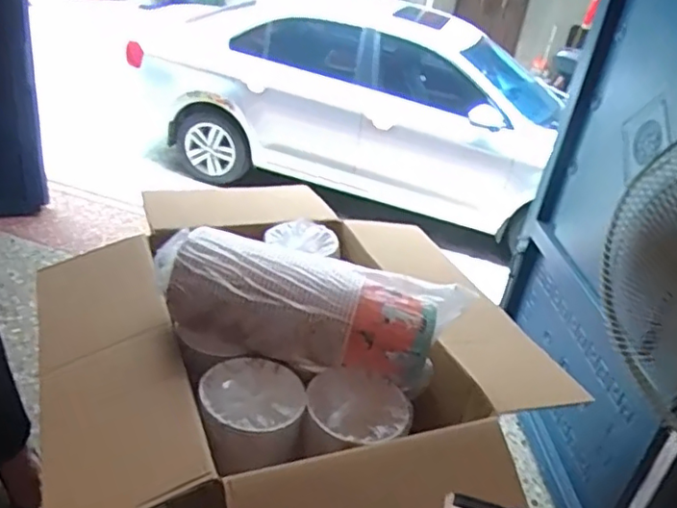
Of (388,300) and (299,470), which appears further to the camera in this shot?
(388,300)

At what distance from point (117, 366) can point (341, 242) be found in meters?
0.68

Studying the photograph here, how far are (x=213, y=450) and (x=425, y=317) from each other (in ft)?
1.29

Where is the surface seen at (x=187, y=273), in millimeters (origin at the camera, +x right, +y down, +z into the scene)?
(-251, 33, 1011)

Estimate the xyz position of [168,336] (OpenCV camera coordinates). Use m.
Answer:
(-0.292, 0.141, 1.052)

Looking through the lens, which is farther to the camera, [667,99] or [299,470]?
[667,99]

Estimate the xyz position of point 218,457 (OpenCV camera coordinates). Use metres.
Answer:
(-0.180, 0.306, 0.923)

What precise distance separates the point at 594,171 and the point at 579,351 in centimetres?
44.0

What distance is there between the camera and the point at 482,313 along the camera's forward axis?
3.408 feet

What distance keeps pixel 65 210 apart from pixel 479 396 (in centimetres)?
158.6

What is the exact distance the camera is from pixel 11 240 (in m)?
1.86

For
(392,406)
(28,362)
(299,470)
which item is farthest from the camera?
(28,362)

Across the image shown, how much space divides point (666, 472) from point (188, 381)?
0.89m

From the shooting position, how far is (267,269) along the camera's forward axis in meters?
1.02

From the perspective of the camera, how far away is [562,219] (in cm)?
162.3

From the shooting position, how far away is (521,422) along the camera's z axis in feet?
5.28

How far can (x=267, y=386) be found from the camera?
990mm

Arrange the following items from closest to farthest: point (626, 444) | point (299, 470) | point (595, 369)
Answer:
point (299, 470) < point (626, 444) < point (595, 369)

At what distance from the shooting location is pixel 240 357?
1033mm

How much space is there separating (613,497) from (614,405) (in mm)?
178

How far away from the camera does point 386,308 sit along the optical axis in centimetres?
100.9

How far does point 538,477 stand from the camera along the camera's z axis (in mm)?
1495

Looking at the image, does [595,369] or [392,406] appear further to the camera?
[595,369]
